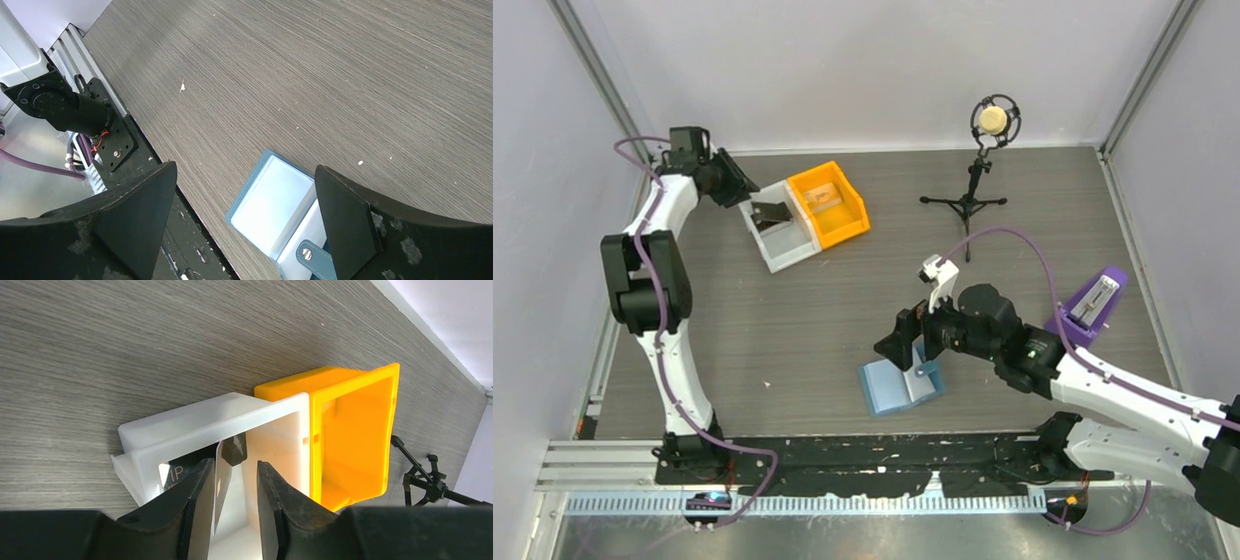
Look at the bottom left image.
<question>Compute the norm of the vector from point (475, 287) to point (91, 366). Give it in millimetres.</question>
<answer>397 millimetres.</answer>
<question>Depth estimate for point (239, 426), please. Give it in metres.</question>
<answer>0.168 metres.</answer>
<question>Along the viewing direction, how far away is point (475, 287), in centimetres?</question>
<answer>32.7 centimetres.</answer>
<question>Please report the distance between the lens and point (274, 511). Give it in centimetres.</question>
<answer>8.0 centimetres.</answer>
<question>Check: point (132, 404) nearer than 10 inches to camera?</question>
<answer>Yep.</answer>
